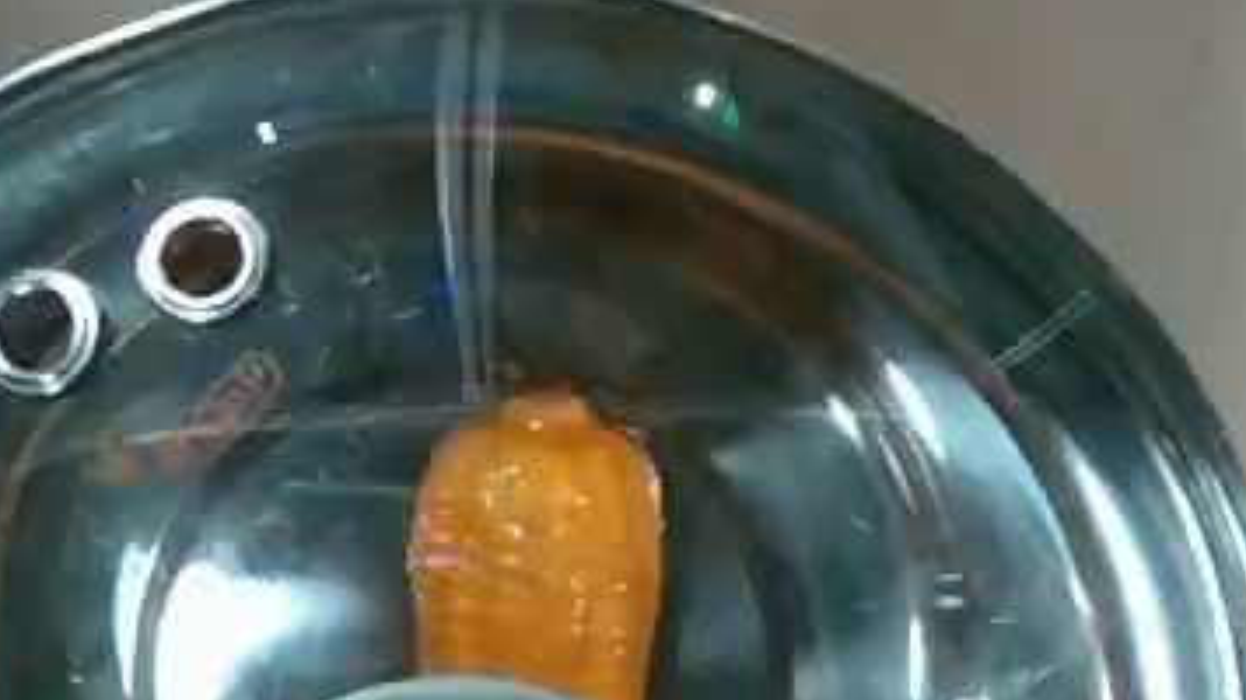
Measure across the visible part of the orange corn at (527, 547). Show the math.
Actual size ≈ 4.6 cm
Edges: (412, 531), (662, 566)
Size in the image = √((662 - 412)² + (566 - 531)²) = 252 px
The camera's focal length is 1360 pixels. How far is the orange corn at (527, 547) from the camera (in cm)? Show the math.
Depth = focal length · actual size / size in the image = 1360 · 4.6 / 252 = 24.8 cm
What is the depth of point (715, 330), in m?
0.225
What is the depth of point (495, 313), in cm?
23.1
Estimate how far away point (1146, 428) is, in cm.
19.6
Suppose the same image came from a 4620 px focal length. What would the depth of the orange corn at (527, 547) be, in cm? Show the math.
Depth = focal length · actual size / size in the image = 4620 · 4.6 / 252 = 84.3 cm
